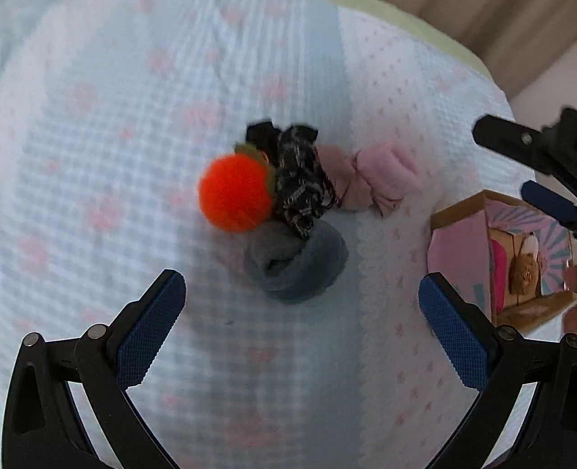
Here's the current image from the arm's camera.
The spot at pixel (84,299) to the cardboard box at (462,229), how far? About 0.415 metres.
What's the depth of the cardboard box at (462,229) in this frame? About 0.284 metres.
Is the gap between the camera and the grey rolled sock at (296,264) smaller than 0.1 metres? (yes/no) No.
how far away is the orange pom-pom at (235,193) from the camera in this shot About 0.232 metres.
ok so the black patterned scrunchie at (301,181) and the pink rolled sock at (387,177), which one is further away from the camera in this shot The pink rolled sock.
